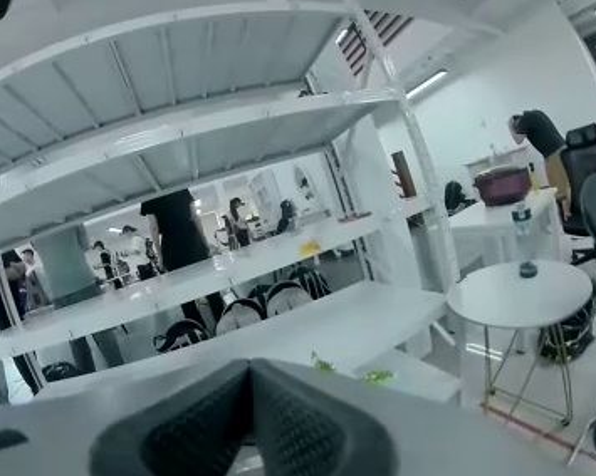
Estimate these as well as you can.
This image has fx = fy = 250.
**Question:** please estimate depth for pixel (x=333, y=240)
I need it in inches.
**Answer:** Pixel (x=333, y=240) sits about 30.6 in away.

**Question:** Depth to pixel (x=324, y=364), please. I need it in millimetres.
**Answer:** The camera is 515 mm from pixel (x=324, y=364).

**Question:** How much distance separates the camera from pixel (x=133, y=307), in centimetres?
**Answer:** 55.3 cm or so.

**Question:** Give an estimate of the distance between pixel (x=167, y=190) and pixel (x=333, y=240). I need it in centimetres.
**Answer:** I'd say 85.8 cm.

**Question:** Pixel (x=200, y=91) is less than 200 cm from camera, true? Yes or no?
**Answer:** yes

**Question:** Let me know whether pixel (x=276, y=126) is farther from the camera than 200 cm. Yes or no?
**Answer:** no

